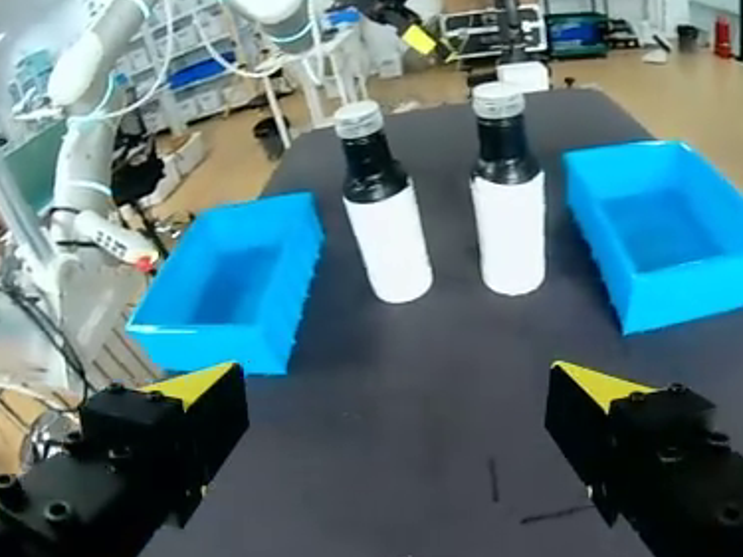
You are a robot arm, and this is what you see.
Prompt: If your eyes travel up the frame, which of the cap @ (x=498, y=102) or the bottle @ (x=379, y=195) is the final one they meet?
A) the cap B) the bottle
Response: A

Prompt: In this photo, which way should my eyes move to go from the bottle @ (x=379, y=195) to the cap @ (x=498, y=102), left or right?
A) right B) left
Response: A

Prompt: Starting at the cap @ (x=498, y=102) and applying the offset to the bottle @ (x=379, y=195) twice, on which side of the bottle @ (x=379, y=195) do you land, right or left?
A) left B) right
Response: A

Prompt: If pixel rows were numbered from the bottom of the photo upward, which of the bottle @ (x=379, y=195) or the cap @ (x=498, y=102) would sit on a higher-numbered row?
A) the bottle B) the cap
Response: B

